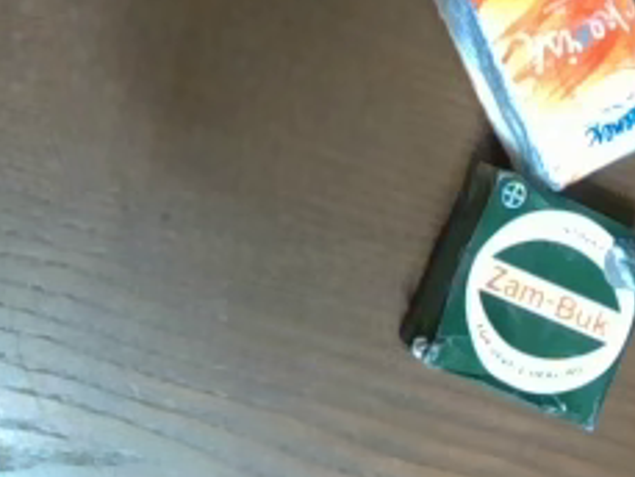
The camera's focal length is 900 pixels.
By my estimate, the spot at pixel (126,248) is 10.7 inches from the camera.
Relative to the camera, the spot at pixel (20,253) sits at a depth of 10.6 inches.
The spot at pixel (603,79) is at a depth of 10.3 inches.
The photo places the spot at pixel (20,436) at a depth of 10.8 inches.
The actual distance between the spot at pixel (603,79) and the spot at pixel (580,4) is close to 0.9 inches.
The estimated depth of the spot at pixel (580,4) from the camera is 10.1 inches.
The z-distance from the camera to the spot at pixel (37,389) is 10.7 inches.
